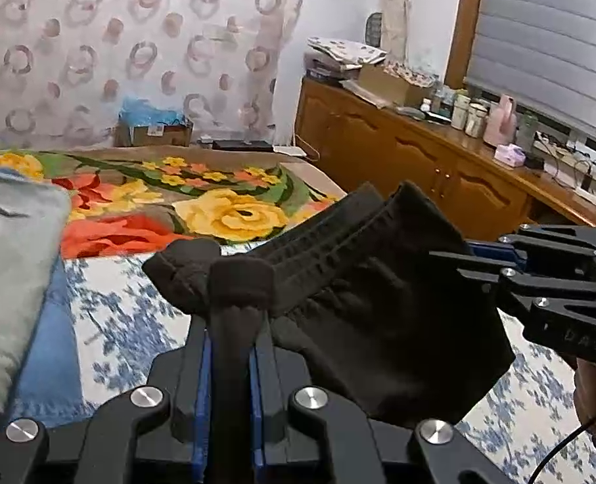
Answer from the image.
> how far away is pixel (386,71) from the camera in this shot
I need it in centimeters. Roughly is fine. Just the number.
187
> Give the depth of pixel (95,195) relative to the camera. I need it in centimeters. Roughly is fine. Just the number.
99
> i need the depth for pixel (169,153)
I need it in centimeters. Roughly is fine. Just the number.
135
> Estimate depth: pixel (580,240). I need it in centimeters. Roughly is fine. Just the number.
15
> what is distance between pixel (95,195) and pixel (386,71)
I need it in centimeters. Roughly is fine. Just the number.
151
> Estimate the camera's range to pixel (387,293). I need it in centimeters. Roughly is fine. Just the number.
17
> is the camera less than 20 centimeters away from pixel (578,249)
yes
> Is pixel (529,409) more than 70 centimeters from where the picture was taken?
no
